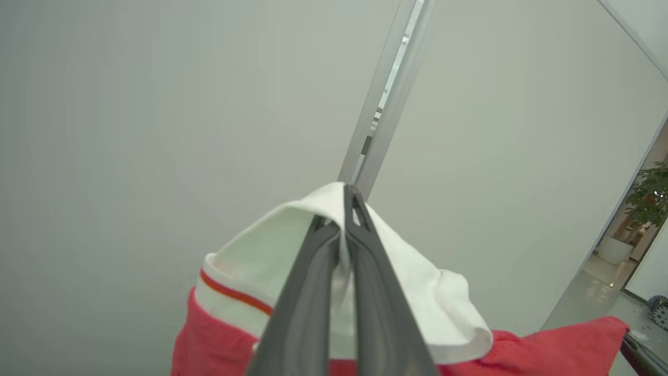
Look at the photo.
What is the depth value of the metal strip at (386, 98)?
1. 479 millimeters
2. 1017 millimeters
1. 479 millimeters
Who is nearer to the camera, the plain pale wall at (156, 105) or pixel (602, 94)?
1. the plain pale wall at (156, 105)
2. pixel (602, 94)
1. the plain pale wall at (156, 105)
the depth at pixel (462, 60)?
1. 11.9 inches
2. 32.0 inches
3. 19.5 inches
3. 19.5 inches
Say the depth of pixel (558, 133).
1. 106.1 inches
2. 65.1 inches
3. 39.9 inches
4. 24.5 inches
4. 24.5 inches
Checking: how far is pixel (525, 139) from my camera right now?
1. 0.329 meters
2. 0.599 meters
2. 0.599 meters
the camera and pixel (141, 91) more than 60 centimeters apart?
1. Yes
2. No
2. No
